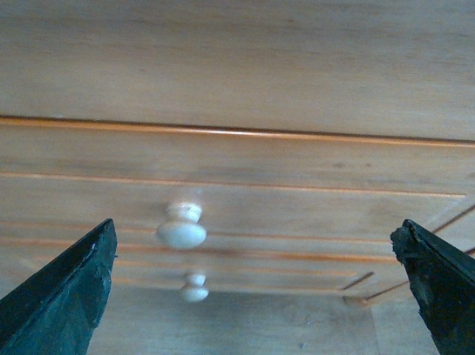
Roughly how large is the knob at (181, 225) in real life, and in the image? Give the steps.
Real span: about 2.4 cm
Edges: (181, 203), (181, 248)
Span in pixels = 248 - 203 = 45 px
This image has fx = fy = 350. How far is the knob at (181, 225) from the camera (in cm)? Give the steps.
Distance = focal length * real span / span in pixels = 350 * 2.4 / 45 = 18.7 cm
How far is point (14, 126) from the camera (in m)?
0.122
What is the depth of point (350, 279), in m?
0.306
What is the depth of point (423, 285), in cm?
8.8
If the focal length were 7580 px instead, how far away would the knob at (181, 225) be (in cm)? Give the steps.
Distance = focal length * real span / span in pixels = 7580 * 2.4 / 45 = 404.3 cm
